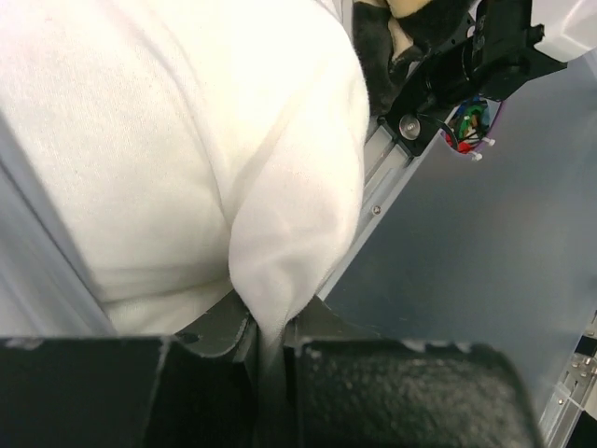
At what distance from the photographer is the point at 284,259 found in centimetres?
9.6

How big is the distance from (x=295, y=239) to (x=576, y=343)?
68.1 cm

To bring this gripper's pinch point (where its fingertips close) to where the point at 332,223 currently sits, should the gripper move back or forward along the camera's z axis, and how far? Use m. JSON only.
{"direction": "back", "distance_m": 0.047}

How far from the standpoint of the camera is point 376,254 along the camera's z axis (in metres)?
0.42

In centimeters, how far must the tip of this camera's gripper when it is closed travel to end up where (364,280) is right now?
28.0

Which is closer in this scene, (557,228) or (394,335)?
(394,335)

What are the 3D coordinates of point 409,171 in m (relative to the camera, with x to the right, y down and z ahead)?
(0.134, -0.068, 0.435)

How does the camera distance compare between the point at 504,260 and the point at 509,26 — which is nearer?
the point at 509,26

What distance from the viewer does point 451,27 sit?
379 millimetres

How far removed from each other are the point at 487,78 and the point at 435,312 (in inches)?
10.68

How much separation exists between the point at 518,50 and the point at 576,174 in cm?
36.3

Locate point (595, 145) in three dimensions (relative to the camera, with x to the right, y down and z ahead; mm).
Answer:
(480, -133, 582)

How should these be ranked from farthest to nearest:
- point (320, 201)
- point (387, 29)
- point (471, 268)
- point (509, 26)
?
1. point (471, 268)
2. point (387, 29)
3. point (509, 26)
4. point (320, 201)

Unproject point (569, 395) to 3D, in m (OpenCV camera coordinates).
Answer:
(0.429, 0.262, 0.570)

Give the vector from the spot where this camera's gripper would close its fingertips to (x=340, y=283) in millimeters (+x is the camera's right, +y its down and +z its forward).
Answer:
(52, 43, 252)

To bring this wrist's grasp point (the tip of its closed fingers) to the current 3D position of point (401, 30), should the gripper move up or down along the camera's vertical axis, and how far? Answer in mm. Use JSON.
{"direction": "up", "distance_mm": 228}

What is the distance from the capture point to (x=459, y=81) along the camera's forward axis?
1.288ft

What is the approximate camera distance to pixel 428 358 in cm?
3.2

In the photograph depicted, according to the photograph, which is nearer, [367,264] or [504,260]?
[367,264]

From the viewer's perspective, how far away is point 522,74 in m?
0.33

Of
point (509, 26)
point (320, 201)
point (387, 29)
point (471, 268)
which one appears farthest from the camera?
point (471, 268)

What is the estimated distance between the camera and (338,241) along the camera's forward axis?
0.336ft

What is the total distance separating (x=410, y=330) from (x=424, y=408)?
446mm

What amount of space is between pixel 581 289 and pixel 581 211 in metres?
0.12

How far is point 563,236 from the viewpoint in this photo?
1.830 feet

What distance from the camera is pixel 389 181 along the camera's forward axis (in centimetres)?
42.4

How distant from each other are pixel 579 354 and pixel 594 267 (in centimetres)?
14.2
